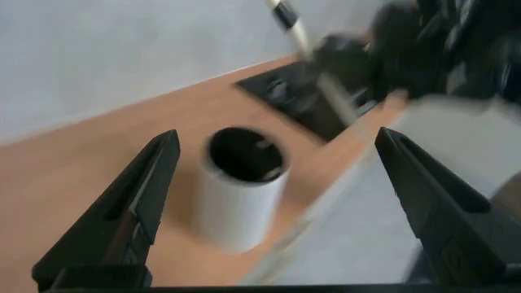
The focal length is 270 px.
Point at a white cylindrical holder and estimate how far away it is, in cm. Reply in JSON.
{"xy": [245, 163], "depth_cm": 45.7}
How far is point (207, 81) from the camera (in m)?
1.018
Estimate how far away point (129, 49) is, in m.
0.751
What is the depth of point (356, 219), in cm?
165.7
